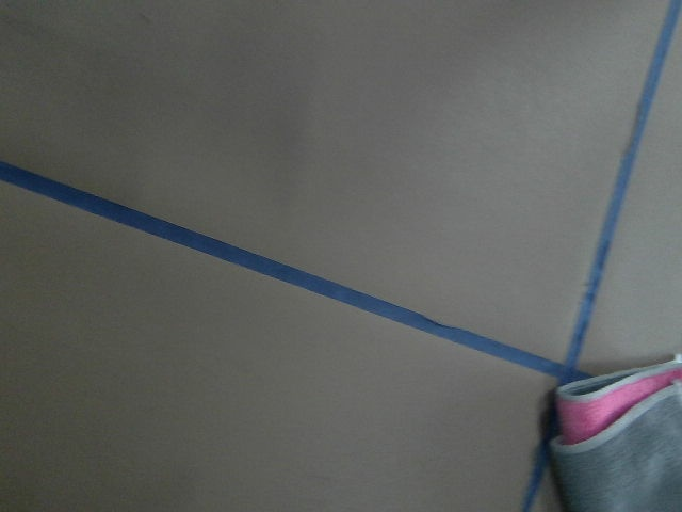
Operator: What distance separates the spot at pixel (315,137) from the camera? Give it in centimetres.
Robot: 32.0 cm.
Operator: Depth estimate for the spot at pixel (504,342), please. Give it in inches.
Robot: 13.4 in.
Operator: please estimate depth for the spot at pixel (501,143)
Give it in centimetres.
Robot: 34.1 cm.
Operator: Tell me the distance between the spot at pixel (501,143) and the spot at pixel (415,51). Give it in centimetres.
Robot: 8.5 cm.
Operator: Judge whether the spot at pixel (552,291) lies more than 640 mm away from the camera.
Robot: No.
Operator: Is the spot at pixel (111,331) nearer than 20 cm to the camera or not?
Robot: No.
